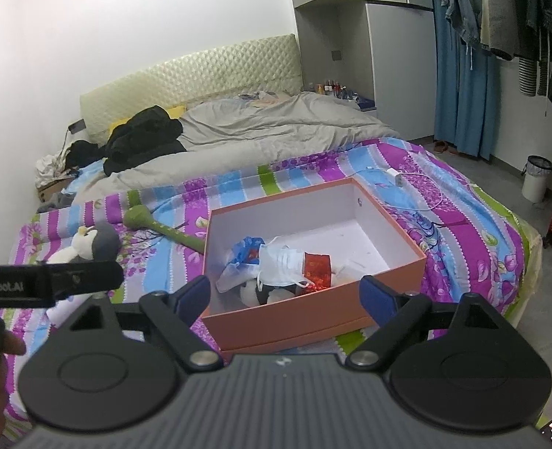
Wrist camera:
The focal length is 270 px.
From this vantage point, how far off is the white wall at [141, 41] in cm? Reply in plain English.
I'd say 161cm.
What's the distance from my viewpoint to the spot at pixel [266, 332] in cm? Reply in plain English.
About 38cm.
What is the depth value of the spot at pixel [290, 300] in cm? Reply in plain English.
35cm, roughly.
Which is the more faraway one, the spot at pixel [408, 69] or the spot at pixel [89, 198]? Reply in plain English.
I'd go with the spot at pixel [408, 69].
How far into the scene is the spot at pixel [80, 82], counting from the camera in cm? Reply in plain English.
It's 159cm away.
